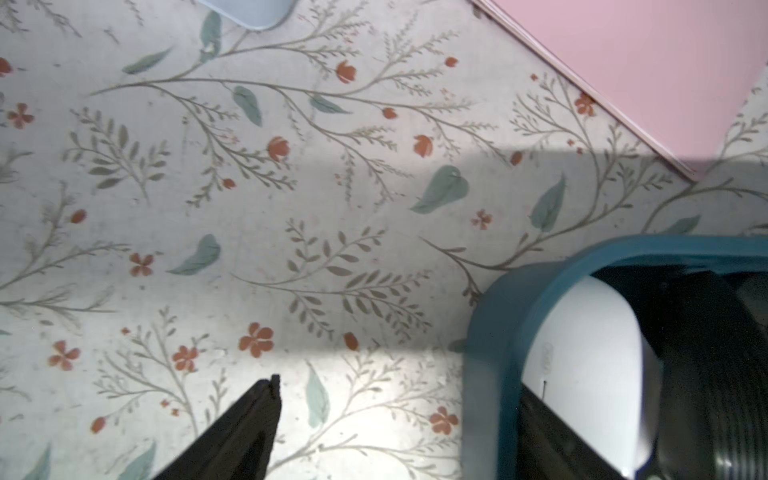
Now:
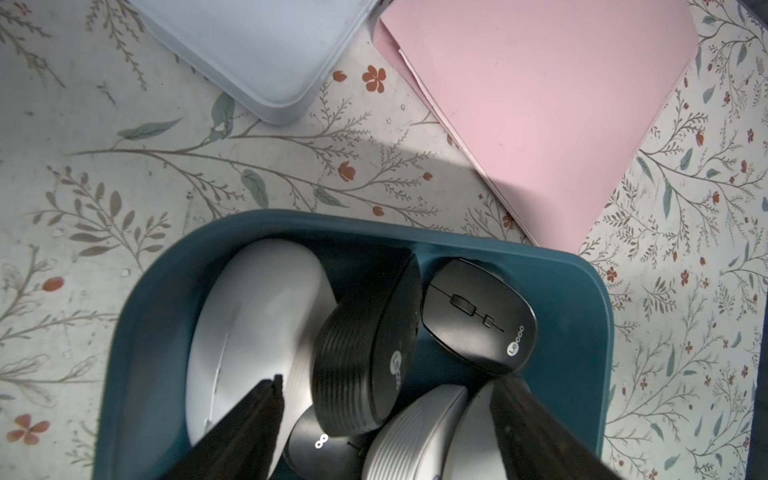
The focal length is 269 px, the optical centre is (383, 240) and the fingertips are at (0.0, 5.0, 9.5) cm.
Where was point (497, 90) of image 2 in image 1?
out of view
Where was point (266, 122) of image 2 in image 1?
[253, 32]
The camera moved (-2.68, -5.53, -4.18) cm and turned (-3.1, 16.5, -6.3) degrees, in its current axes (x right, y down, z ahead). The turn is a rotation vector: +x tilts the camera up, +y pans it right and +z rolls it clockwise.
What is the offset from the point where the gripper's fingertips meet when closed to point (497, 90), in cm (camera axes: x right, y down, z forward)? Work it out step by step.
Match in image 1: out of view, so can't triangulate
Estimated depth ≈ 19.3 cm
Right of the camera ≈ 8.2 cm
Down from the camera ≈ -10.1 cm
From the fingertips = (right, down, depth) - fingertips = (8.2, -10.1, 19.3) - (0.0, 5.0, 9.5) = (8.2, -15.1, 9.8) cm
Would closing now pinch that exact spot? no
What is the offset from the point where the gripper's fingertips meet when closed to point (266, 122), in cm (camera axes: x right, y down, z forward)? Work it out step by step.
Match in image 1: (253, 32)
Lens distortion: small
With the camera's turn undone = (253, 32) rotated by (3.1, -16.5, 6.3) degrees = (161, -61)
Disparity in y = -61 - 122 = -183 px
Pixels from centre = -61 - 240 = -301 px
Depth = (focal length · move down - pixels from centre · move ahead) / disparity = (269 · (-5.53) - (-301) · (-4.18)) / (-183) = (-1487.57 - 1258.18) / (-183) = -2745.75 / (-183) = 15.0 cm
Right of the camera ≈ -6.5 cm
Down from the camera ≈ -6.1 cm
From the fingertips = (right, down, depth) - fingertips = (-6.5, -6.1, 15.0) - (0.0, 5.0, 9.5) = (-6.5, -11.1, 5.5) cm
Would closing now pinch that exact spot? no
